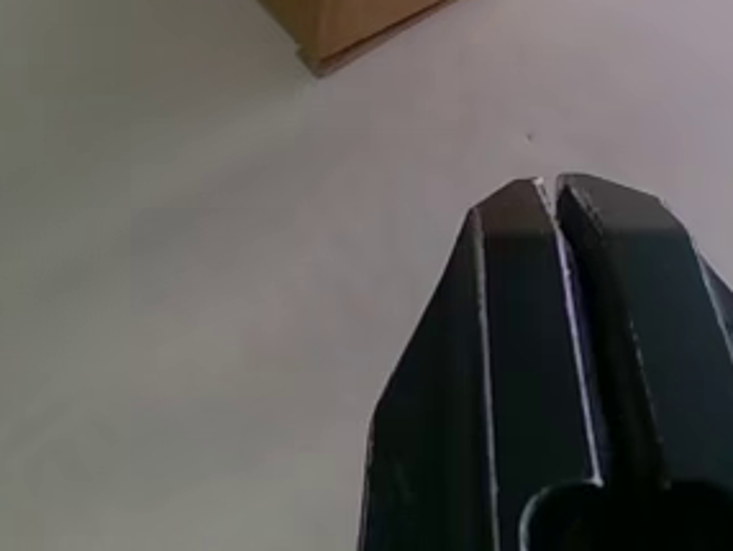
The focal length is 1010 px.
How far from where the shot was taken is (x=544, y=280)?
73mm

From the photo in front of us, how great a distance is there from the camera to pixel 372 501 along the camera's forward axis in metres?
0.065

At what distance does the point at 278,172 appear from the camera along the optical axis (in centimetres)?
19.1

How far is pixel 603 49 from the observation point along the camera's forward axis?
0.207 m

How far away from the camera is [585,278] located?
0.244 feet

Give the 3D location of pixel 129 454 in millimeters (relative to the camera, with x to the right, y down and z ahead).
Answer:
(-37, 28, 166)

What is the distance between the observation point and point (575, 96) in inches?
7.95

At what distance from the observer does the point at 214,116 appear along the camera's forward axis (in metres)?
0.196

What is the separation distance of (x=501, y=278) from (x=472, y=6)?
15.0 centimetres

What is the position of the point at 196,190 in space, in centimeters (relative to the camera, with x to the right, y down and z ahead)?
(-3.1, -1.6, 18.9)

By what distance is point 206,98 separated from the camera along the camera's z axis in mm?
198

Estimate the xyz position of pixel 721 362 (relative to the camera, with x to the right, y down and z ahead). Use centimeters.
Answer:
(2.4, 0.6, 6.6)

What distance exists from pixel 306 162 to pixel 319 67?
2.2 cm

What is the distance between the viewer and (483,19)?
0.210 meters

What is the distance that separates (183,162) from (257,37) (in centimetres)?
3.3
